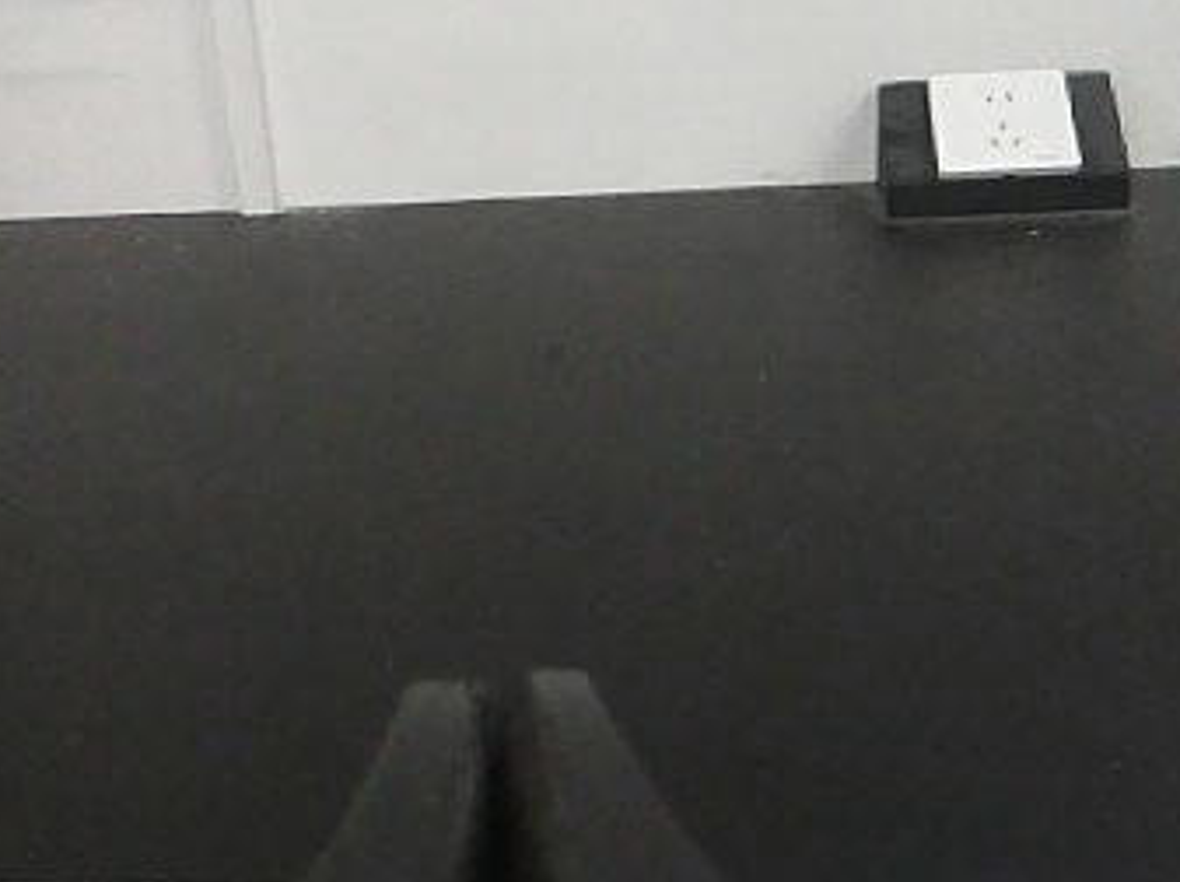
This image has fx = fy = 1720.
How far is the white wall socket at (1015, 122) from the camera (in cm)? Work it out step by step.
Real span ≈ 8.6 cm
Opposite edges: (934, 127), (1074, 119)
Apparent span = sqrt((1074 - 934)^2 + (127 - 119)^2) = 140 px
Depth = focal length * real span / apparent span = 1720 * 8.6 / 140 = 105.7 cm
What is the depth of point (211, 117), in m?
1.216
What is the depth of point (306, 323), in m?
1.000
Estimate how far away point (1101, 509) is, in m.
0.707
